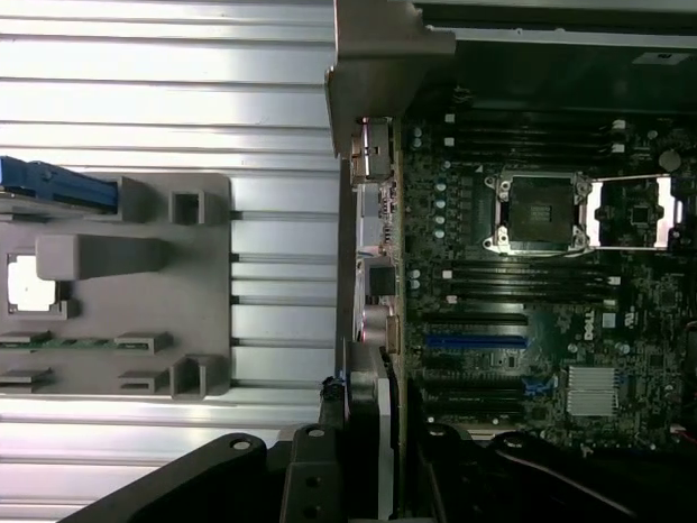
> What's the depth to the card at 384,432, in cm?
11.4 cm.
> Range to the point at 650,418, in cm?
39.8 cm.
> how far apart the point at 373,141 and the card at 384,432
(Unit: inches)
3.2 in.
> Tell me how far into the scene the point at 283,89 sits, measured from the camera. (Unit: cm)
41.0 cm.
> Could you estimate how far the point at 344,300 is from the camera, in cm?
39.9 cm.
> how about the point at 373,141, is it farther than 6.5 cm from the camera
Yep.
